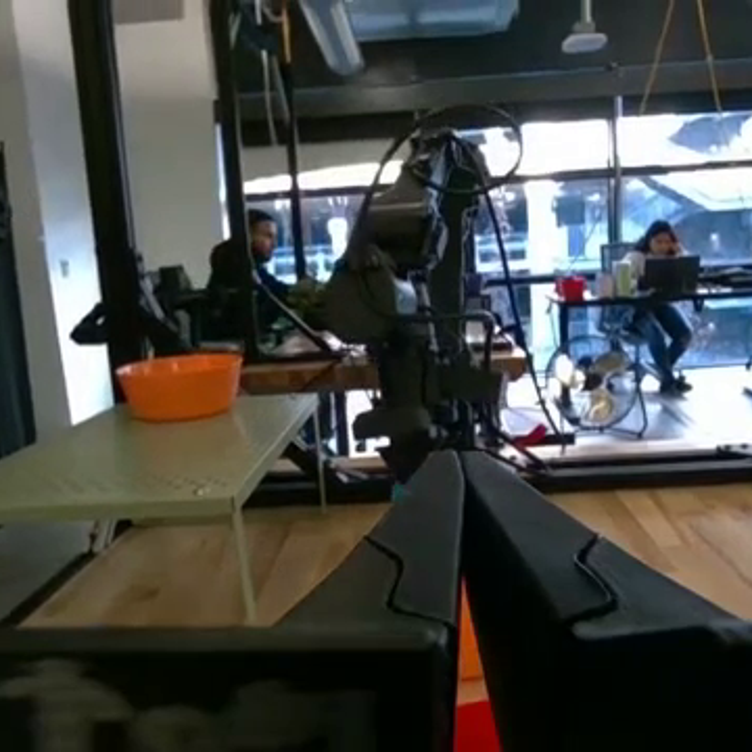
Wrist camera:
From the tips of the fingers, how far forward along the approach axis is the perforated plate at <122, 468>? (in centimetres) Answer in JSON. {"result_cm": 32.8}
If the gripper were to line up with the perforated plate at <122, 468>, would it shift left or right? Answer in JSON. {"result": "left"}
